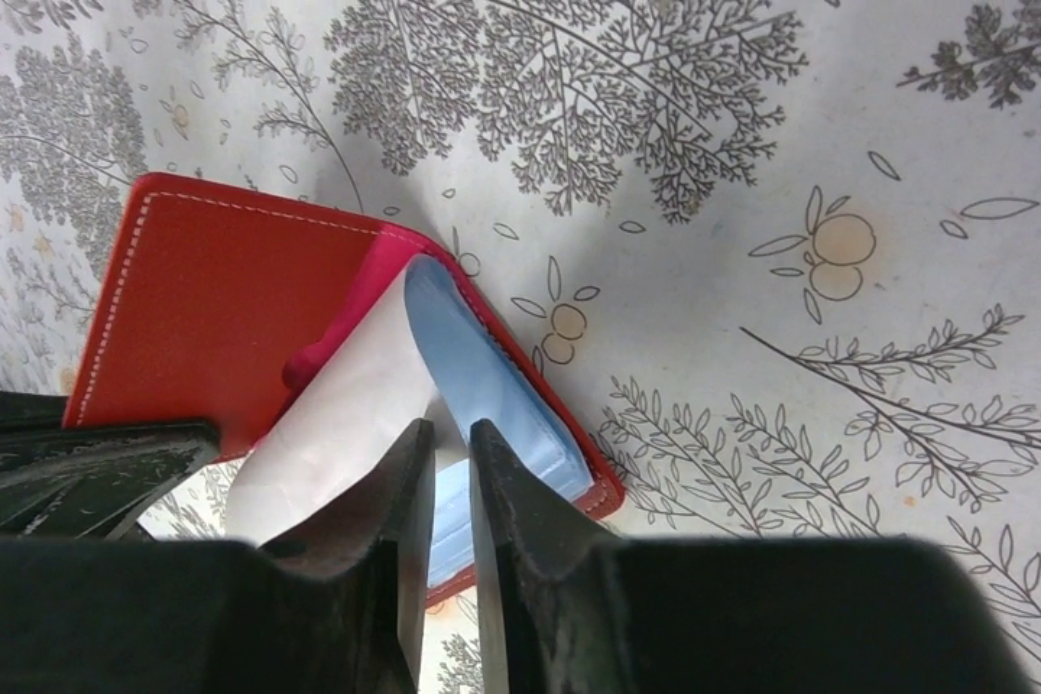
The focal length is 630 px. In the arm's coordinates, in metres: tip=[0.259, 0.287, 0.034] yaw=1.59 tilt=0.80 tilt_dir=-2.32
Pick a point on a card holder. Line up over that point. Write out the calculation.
Card holder: at (211, 304)
Spot straight below the gripper: (462, 423)
Offset right in the image: about -0.056 m
Offset up in the image: about 0.027 m
Image right, in the arm's axes = (cos(yaw), sin(yaw)) = (cos(1.59), sin(1.59)) = (-0.019, 1.000)
Image up, in the arm's axes = (-sin(yaw), cos(yaw)) = (-1.000, -0.019)
Move = offset right * image right + offset up * image up = -0.056 * (-0.019, 1.000) + 0.027 * (-1.000, -0.019) = (-0.026, -0.057) m
Goal = tip + move = (0.259, 0.287) + (-0.026, -0.057) = (0.233, 0.230) m
Length of the move = sqrt((-0.026)^2 + (-0.057)^2) = 0.063 m
Already lined up (within 0.02 m)? 0.063 >= 0.02, so no
